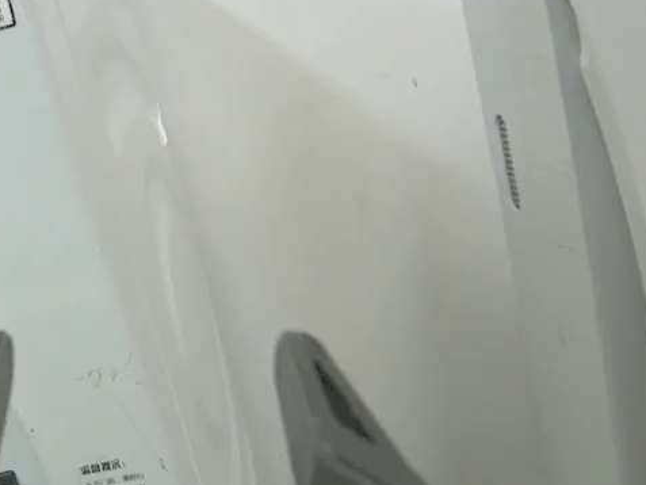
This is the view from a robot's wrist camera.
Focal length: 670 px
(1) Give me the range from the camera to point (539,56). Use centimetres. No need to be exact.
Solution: 52 centimetres.
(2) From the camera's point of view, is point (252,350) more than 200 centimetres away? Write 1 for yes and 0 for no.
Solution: 0
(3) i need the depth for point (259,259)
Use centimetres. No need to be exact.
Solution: 83 centimetres.
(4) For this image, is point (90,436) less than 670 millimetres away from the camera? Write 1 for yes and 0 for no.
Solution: 1
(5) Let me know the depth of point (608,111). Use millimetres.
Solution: 484 millimetres.
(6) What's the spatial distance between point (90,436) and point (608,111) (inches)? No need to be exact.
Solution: 15 inches.
